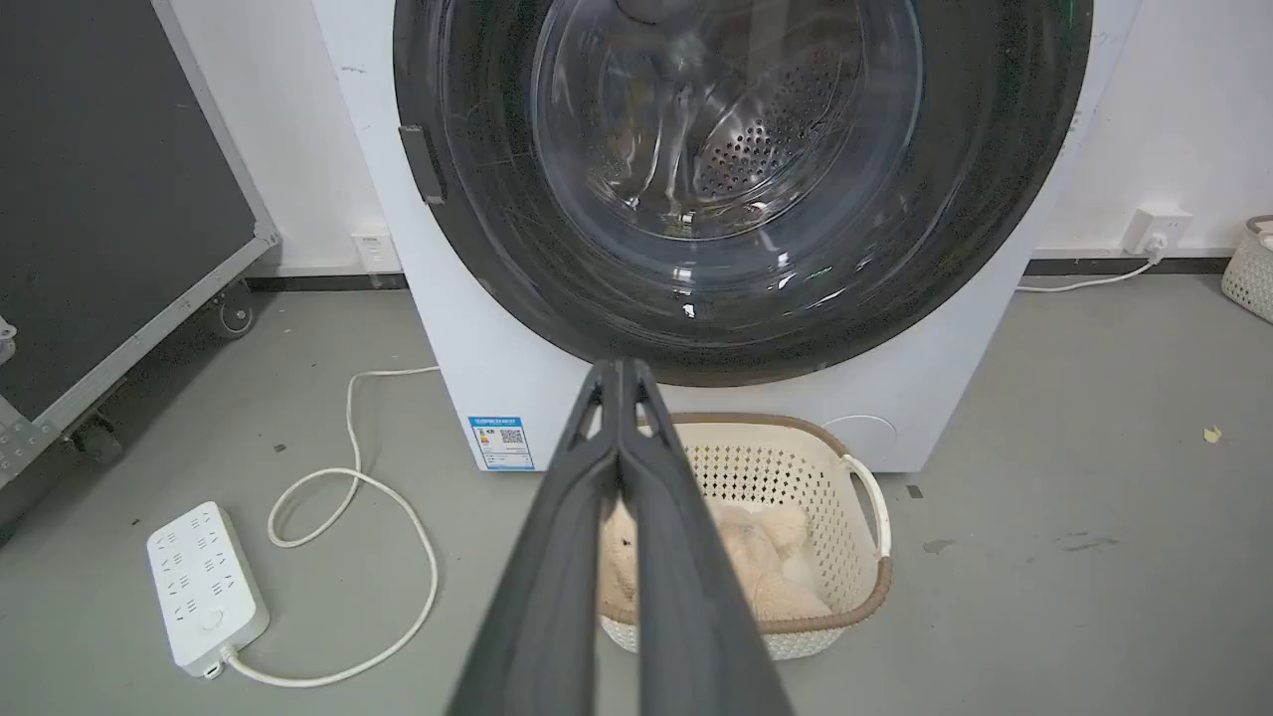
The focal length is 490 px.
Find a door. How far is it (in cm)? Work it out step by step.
Position in the image: (995, 199)
Edges: (420, 193), (1037, 193)
Size in pixels = 1037 − 420 = 617 px
Physical size ≈ 47.4 cm
Depth = focal length × physical size / size in pixels = 490 × 47.4 / 617 = 37.6 cm
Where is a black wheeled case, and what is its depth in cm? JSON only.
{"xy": [98, 199], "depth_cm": 72.3}
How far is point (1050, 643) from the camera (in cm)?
49.5
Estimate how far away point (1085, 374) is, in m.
0.800
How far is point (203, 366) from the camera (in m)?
0.994
